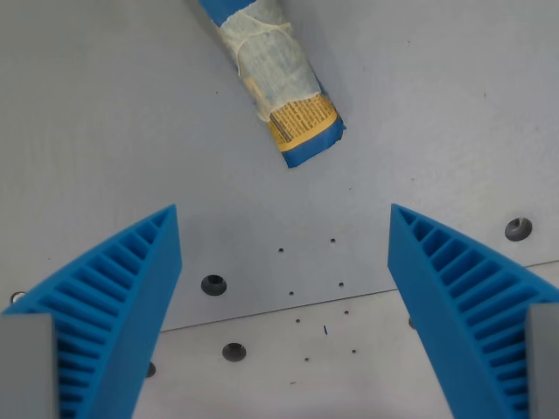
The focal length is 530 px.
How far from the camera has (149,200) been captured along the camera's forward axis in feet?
1.138

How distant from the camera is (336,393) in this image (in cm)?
41.8

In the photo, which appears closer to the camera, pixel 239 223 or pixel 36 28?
pixel 36 28

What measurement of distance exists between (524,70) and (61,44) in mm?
268

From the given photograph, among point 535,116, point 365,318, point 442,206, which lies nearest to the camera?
point 535,116

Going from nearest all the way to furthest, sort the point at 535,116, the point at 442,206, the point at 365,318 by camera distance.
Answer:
the point at 535,116 → the point at 442,206 → the point at 365,318

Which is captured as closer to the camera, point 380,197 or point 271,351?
point 380,197

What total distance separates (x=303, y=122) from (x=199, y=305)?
0.525ft

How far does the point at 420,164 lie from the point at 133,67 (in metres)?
0.185

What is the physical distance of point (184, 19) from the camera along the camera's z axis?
30.0 cm

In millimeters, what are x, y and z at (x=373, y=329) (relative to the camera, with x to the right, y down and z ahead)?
(70, 89, 391)

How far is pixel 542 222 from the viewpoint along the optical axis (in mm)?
354

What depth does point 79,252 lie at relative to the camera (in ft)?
1.189

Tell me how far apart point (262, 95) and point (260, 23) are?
1.57 inches

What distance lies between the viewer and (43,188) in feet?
1.123

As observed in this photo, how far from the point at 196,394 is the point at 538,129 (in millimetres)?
311

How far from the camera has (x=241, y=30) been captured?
27.4cm

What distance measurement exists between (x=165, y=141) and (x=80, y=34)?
75 mm

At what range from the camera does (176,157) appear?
33.4 cm

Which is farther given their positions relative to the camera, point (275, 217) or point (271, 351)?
point (271, 351)

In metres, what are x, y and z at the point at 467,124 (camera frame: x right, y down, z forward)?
(0.115, -0.052, 0.326)

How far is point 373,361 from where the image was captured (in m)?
0.404

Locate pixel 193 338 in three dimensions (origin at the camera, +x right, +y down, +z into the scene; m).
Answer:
(-0.064, 0.097, 0.395)
